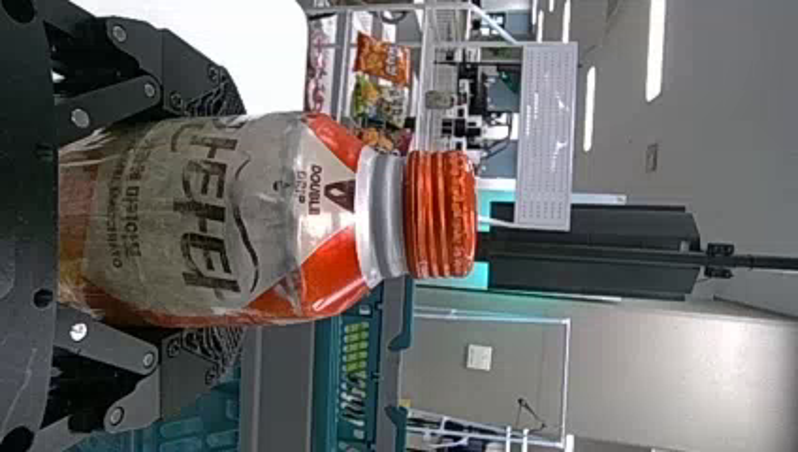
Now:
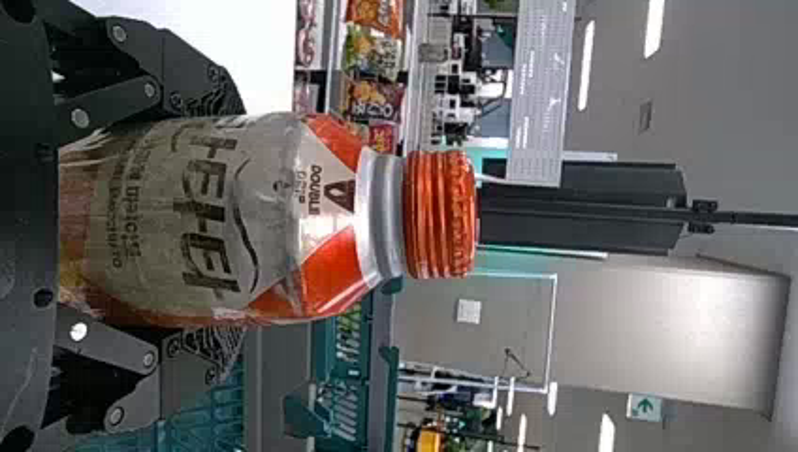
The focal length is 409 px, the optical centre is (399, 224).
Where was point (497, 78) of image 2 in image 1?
[503, 121]
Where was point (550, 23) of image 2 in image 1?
[553, 68]
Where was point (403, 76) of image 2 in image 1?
[410, 121]
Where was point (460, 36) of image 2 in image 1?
[465, 82]
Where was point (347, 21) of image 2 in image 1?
[356, 71]
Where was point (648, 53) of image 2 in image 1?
[650, 97]
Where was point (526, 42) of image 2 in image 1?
[530, 85]
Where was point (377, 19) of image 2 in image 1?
[385, 69]
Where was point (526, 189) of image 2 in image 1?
[535, 232]
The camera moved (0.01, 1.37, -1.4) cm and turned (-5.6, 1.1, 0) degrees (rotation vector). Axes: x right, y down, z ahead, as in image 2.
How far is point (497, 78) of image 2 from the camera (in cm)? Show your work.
Same point in image 1: (503, 121)
Lens distortion: small
Corrected for the turn = (503, 121) rotated by (5.6, -1.1, 0) degrees = (498, 78)
Shift in x = 498 - 497 = 1 px, too small to triangulate
Estimated depth ~ 883.5 cm
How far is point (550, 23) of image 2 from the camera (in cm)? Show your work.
Same point in image 1: (553, 68)
Lens distortion: small
Corrected for the turn = (553, 68) rotated by (5.6, -1.1, 0) degrees = (551, 22)
Shift in x = 551 - 550 = 1 px, too small to triangulate
Estimated depth ~ 143.9 cm
